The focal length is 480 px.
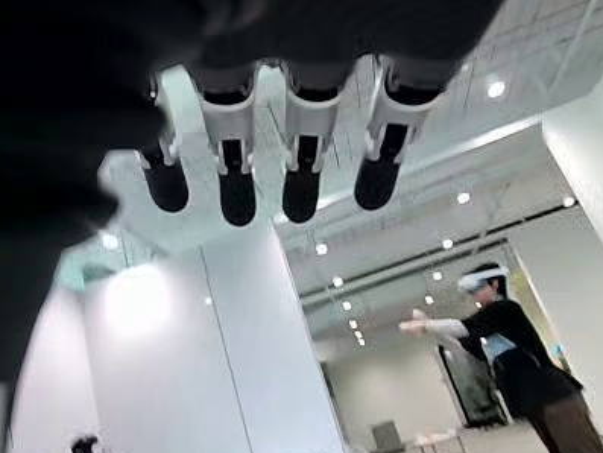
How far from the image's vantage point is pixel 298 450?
229.1 centimetres

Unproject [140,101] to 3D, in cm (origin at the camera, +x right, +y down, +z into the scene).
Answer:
(-2.3, -1.7, 6.8)

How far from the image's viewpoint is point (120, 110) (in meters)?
0.065

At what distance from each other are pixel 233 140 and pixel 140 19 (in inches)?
3.63

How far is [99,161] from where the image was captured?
0.070 m

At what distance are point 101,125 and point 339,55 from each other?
46mm

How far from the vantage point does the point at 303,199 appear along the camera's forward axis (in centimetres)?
21.8

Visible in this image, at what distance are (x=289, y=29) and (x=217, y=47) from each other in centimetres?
1.3

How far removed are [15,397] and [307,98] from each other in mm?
107

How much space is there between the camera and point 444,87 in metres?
0.130

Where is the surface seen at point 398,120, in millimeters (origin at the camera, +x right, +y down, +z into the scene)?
(29, -32, 154)

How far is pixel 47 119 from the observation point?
5.9 cm

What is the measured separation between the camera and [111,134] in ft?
0.215

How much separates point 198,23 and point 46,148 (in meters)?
0.027

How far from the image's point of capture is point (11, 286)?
0.218 ft

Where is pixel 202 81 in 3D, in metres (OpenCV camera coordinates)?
(-0.024, -0.035, 0.118)

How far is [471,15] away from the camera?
9.5 centimetres
